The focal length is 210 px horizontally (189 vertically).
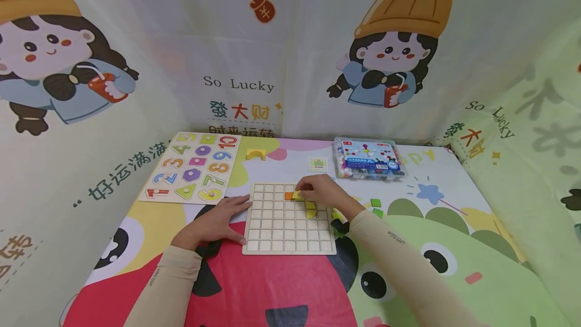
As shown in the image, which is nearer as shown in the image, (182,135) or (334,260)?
(334,260)

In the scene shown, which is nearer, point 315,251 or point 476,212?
point 315,251

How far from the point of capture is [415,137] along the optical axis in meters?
0.781

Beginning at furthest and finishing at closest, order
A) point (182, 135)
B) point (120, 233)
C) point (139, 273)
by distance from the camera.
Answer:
1. point (182, 135)
2. point (120, 233)
3. point (139, 273)

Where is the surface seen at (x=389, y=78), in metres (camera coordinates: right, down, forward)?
(0.281, -0.268, 0.599)

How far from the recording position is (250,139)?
2.420 ft

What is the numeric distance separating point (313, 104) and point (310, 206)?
0.362 m

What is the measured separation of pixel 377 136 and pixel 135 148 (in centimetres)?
86.5

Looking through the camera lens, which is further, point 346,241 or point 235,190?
point 235,190

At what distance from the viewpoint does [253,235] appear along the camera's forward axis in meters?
0.512

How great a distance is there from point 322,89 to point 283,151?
0.250 meters

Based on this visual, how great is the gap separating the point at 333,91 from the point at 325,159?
0.239 m

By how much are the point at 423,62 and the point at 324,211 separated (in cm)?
52.1

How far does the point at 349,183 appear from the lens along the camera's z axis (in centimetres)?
63.7

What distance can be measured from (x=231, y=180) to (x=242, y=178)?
0.106ft

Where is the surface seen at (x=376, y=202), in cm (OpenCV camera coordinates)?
(24.1, 12.4, 59.3)

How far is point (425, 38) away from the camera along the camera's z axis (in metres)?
0.514

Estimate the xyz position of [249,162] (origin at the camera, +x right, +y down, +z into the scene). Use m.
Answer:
(-0.132, -0.001, 0.667)

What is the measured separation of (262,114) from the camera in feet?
2.390

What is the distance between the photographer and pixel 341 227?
48.2cm

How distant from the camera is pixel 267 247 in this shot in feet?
1.627

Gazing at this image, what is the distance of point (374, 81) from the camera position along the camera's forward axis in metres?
0.611

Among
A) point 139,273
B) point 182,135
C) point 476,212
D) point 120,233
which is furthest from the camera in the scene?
point 182,135
